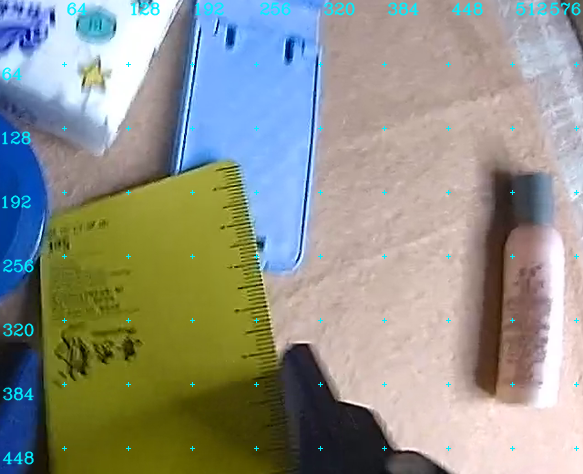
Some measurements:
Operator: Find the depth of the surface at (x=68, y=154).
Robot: 12.6 cm
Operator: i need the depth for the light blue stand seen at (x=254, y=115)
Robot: 14.1 cm
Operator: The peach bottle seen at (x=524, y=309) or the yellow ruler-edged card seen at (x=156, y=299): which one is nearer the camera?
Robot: The yellow ruler-edged card
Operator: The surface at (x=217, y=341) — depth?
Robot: 11.3 cm
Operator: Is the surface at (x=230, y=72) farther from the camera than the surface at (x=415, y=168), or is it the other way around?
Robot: The surface at (x=415, y=168)
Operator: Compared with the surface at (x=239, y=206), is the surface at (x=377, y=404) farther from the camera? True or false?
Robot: True
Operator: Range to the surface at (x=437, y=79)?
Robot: 17.2 cm
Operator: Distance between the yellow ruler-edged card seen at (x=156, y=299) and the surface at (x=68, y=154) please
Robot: 4.3 cm
